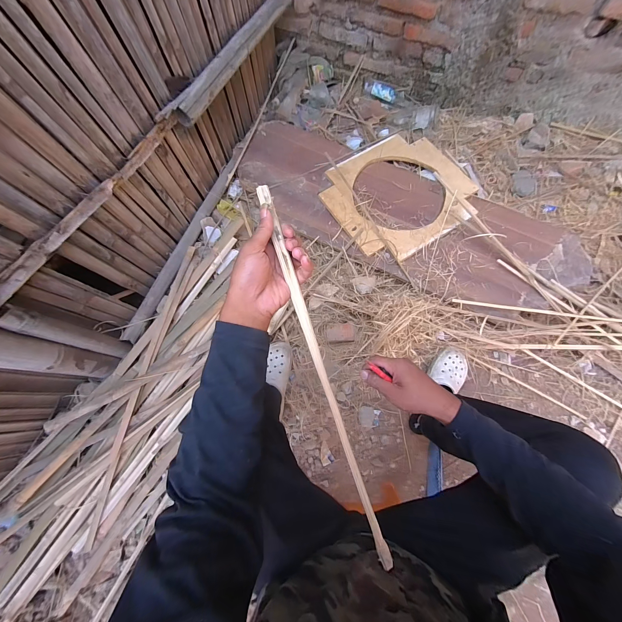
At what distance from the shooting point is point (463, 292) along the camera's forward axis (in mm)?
828

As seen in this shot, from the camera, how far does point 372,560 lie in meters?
0.374

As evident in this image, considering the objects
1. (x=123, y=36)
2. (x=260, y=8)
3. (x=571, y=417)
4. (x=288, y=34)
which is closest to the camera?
(x=123, y=36)

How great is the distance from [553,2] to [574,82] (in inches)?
10.88

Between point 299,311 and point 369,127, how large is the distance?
111.3cm

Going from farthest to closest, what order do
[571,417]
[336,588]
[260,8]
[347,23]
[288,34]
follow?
[288,34], [347,23], [260,8], [571,417], [336,588]

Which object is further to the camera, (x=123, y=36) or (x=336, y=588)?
(x=123, y=36)

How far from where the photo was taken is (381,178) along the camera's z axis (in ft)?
3.228

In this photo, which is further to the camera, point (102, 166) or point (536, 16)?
point (536, 16)

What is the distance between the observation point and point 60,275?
2.024 feet

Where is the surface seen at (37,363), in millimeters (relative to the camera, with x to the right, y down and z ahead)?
(-612, 117, 594)

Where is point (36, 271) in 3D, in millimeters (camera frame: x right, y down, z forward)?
(-582, -84, 562)

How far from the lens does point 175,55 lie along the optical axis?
70.3 centimetres

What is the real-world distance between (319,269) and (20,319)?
29.09 inches

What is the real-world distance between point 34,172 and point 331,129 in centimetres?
97.5

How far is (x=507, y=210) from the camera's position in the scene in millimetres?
900

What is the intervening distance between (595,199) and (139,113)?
4.856 feet

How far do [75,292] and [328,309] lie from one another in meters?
0.679

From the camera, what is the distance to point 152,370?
0.752 meters

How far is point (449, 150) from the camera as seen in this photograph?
103.6 cm

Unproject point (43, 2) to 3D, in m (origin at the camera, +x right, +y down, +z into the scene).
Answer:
(-0.467, -0.538, 0.463)

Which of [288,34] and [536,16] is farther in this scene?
[288,34]

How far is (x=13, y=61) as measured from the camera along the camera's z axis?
1.465 ft
